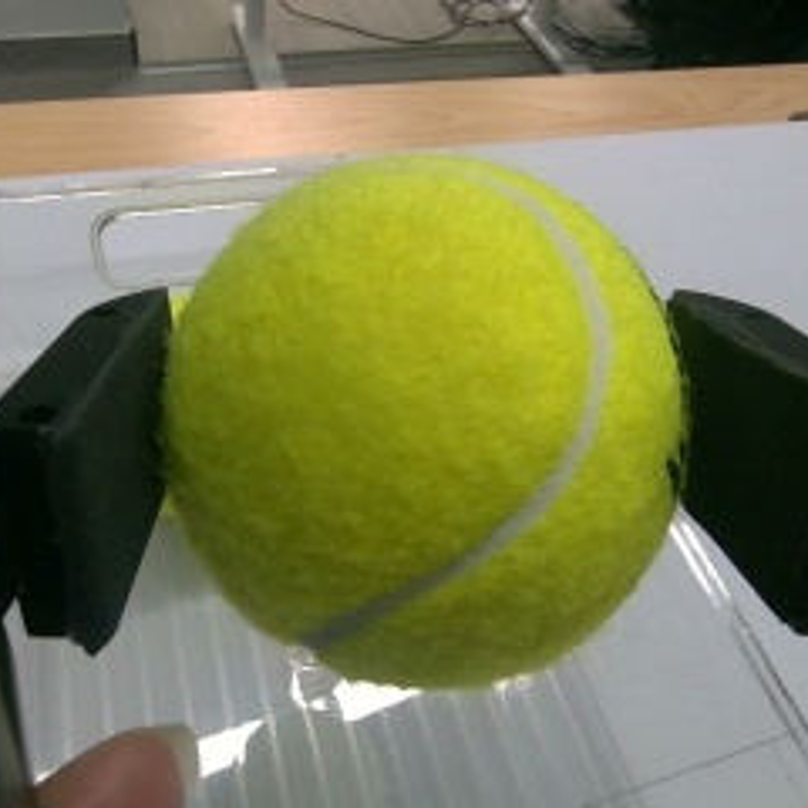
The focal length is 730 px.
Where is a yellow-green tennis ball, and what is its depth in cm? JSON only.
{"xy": [422, 395], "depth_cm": 7.9}
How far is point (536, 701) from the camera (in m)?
0.207
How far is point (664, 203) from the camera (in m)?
0.375
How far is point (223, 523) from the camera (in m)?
0.089
